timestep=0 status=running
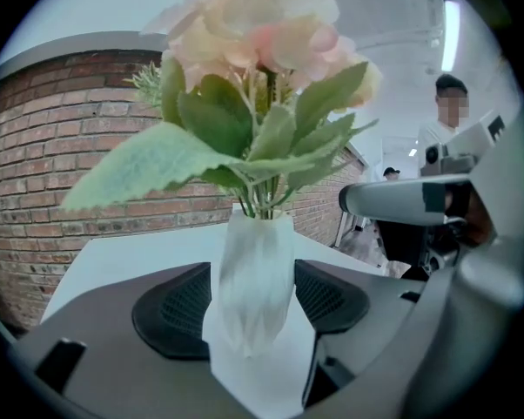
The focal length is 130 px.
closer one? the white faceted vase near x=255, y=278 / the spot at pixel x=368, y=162 The white faceted vase near x=255, y=278.
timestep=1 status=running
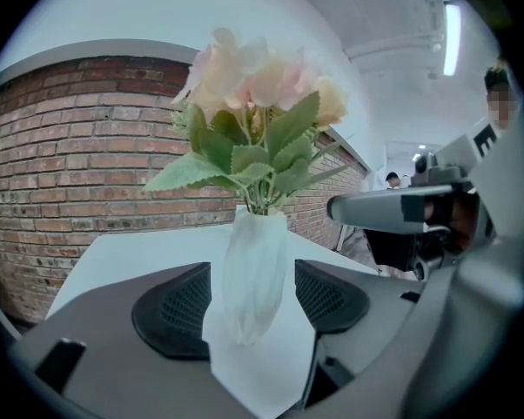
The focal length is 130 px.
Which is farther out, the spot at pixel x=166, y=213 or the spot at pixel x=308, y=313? The spot at pixel x=166, y=213.
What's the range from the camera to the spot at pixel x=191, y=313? 62 millimetres.
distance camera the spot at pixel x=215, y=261 350 millimetres.
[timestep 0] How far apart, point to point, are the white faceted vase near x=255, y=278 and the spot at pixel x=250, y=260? 12 millimetres.
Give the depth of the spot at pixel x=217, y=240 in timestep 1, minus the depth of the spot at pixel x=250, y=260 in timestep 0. 387 millimetres.
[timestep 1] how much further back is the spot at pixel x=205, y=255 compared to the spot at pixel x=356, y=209 281 millimetres.
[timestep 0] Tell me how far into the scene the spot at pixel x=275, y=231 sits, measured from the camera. 80 millimetres.
